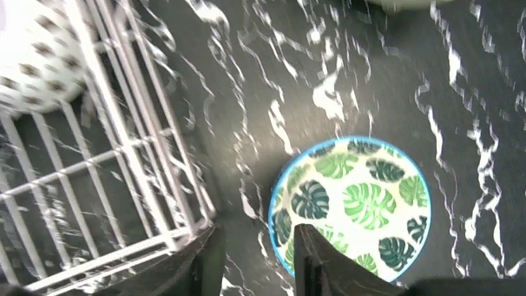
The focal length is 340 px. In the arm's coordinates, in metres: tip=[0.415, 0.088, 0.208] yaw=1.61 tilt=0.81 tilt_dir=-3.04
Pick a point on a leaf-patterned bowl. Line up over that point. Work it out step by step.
Leaf-patterned bowl: at (356, 187)
Spot straight below the gripper: (272, 204)
Offset right in the image: about 0.069 m
Offset up in the image: about 0.010 m
Image right, in the arm's axes = (cos(yaw), sin(yaw)) = (cos(1.61), sin(1.61)) = (-0.039, 0.999)
Image up, in the arm's axes = (-sin(yaw), cos(yaw)) = (-0.999, -0.039)
Move = offset right * image right + offset up * image up = 0.069 * (-0.039, 0.999) + 0.010 * (-0.999, -0.039) = (-0.013, 0.069) m
New position = tip + move = (0.415, 0.088) + (-0.013, 0.069) = (0.402, 0.157) m
Length of the move = sqrt((-0.013)^2 + 0.069^2) = 0.070 m
Lined up to begin with (within 0.02 m)? 0.070 >= 0.02, so no
